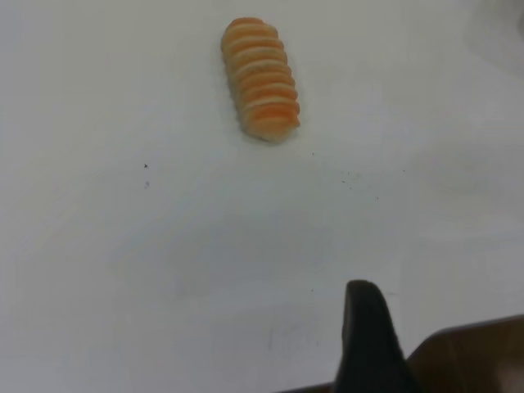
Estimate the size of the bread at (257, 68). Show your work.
Real size ≈ 12.6 cm
Opposite edges: (245, 18), (276, 142)
Size in the image = √((276 − 245)² + (142 − 18)²) = 128 px
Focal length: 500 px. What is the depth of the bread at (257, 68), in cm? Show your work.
Depth = focal length × real size / size in the image = 500 × 12.6 / 128 = 49.2 cm
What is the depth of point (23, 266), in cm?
42.7
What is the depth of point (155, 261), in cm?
42.5
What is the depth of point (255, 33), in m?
0.479
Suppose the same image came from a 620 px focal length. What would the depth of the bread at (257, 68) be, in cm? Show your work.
Depth = focal length × real size / size in the image = 620 × 12.6 / 128 = 61.0 cm
